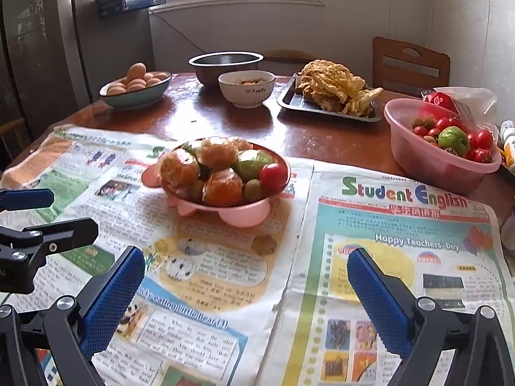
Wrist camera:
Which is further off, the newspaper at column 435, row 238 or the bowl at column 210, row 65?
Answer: The bowl
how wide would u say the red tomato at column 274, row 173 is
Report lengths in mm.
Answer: 28mm
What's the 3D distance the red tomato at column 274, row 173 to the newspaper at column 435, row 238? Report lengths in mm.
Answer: 197mm
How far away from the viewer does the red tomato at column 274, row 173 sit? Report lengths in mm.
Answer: 248mm
